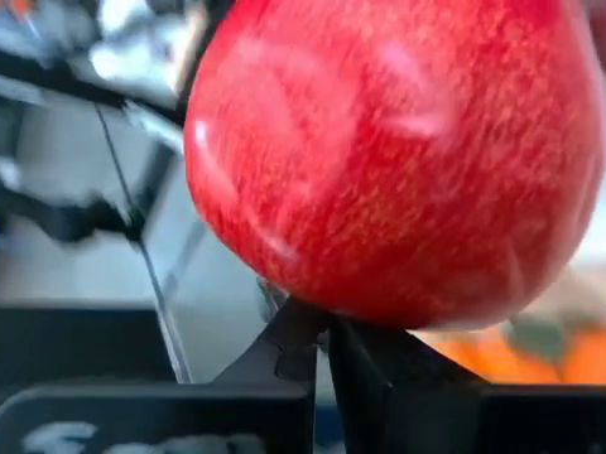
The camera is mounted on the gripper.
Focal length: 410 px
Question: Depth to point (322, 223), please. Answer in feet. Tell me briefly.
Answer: Point (322, 223) is at a depth of 0.2 ft.

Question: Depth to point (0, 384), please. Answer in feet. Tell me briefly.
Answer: Point (0, 384) is at a depth of 5.5 ft.

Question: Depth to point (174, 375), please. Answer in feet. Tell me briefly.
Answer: Point (174, 375) is at a depth of 7.4 ft.

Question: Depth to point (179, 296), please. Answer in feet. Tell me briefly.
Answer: Point (179, 296) is at a depth of 7.8 ft.

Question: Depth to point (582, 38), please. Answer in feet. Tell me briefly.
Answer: Point (582, 38) is at a depth of 0.2 ft.

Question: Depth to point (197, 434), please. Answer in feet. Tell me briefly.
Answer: Point (197, 434) is at a depth of 0.1 ft.

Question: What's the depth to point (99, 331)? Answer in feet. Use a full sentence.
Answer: From the look of it, point (99, 331) is 7.1 ft from the camera.

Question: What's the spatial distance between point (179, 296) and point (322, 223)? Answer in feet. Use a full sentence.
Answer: Measured in 3D, the distance from point (179, 296) to point (322, 223) is 8.1 ft.

